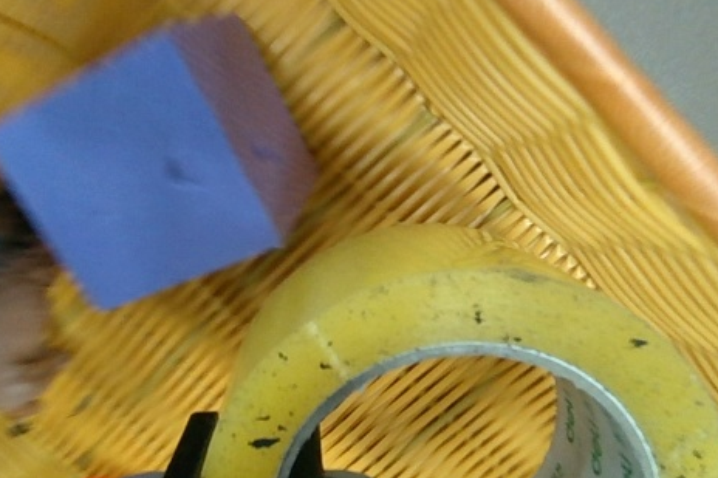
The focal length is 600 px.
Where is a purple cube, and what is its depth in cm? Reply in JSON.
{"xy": [160, 169], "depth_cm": 14.9}
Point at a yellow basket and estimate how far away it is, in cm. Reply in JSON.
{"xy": [460, 98], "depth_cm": 17.3}
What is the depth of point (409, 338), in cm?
10.9
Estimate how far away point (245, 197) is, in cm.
14.8
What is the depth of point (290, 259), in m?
0.216
